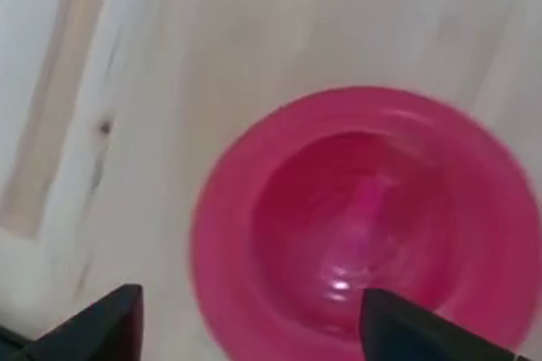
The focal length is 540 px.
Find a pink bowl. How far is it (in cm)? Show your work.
Position in the image: (368, 193)
Edge pixels: (209, 327), (516, 164)
Size in pixels = √((516 − 209)² + (327 − 164)²) = 348 px
Real size ≈ 14.5 cm
Distance from the camera = focal length × real size ÷ size in pixels = 540 × 14.5 ÷ 348 = 22.5 cm
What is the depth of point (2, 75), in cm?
25.6
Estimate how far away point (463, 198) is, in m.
0.216
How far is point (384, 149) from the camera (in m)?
0.220
